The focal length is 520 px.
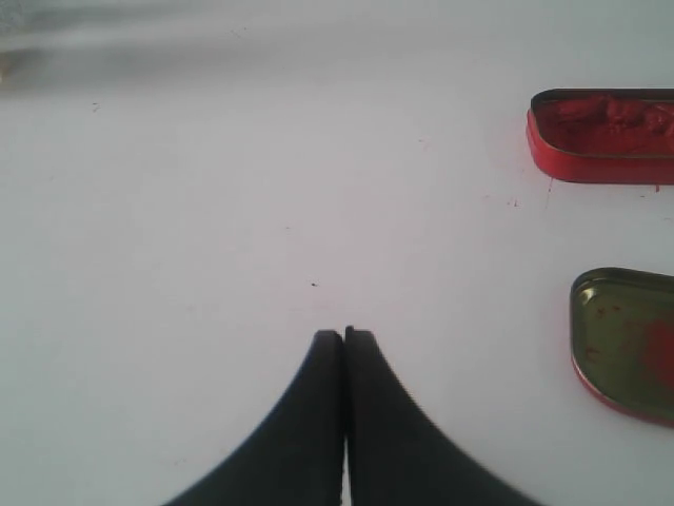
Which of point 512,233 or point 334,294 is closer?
point 334,294

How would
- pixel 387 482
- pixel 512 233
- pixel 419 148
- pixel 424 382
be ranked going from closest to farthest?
pixel 387 482 < pixel 424 382 < pixel 512 233 < pixel 419 148

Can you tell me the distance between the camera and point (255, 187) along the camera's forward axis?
1.181ft

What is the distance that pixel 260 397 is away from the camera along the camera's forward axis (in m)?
0.25

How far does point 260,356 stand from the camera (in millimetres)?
262

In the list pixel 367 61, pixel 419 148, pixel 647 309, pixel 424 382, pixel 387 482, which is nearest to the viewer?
pixel 387 482

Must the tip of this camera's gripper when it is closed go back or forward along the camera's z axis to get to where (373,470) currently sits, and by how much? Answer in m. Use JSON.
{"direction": "back", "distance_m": 0.053}

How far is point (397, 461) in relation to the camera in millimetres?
68

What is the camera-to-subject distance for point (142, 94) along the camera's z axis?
46.1 cm

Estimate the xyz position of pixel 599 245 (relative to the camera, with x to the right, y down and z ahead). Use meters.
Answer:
(0.153, 0.009, 0.303)

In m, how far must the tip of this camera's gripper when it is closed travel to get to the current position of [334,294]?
0.17

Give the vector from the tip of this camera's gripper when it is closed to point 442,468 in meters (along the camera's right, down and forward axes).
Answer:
(0.012, -0.002, -0.053)

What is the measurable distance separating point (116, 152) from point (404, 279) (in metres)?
0.25

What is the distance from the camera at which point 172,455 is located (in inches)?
9.01

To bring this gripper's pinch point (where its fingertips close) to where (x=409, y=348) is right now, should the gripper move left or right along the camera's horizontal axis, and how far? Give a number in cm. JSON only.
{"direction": "right", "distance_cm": 3.5}

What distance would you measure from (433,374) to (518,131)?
0.722 feet

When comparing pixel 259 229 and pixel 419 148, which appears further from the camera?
pixel 419 148

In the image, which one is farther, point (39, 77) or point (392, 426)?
point (39, 77)

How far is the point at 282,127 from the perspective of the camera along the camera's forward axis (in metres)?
0.41

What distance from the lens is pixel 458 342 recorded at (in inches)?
10.32

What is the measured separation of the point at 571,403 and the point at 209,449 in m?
0.16

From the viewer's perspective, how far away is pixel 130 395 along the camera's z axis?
0.25 meters

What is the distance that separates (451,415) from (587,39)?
0.41m

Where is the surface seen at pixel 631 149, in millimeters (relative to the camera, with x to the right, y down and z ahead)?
(205, -56, 362)

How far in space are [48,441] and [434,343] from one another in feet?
0.61

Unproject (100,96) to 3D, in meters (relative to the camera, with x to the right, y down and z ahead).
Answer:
(-0.207, -0.118, 0.462)

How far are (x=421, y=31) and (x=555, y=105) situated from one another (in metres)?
0.19
